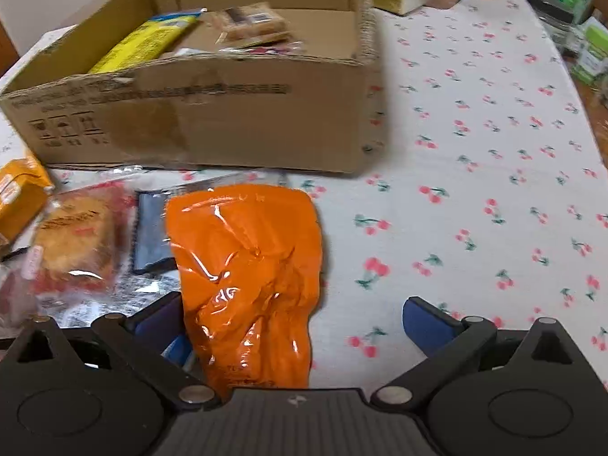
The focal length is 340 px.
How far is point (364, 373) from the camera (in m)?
0.136
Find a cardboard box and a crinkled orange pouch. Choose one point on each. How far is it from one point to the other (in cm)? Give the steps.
Cardboard box: pixel (204, 109), depth ≈ 16.1 cm
Crinkled orange pouch: pixel (246, 247), depth ≈ 13.4 cm
Gap in the image plane ≈ 7.3 cm
Depth gap = 16.1 - 13.4 = 2.7 cm
Straight-line distance = sqrt(gap in the image plane^2 + depth gap^2) = sqrt(7.3^2 + 2.7^2) = 7.8 cm
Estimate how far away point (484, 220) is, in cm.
17.6
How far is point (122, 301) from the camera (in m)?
0.150
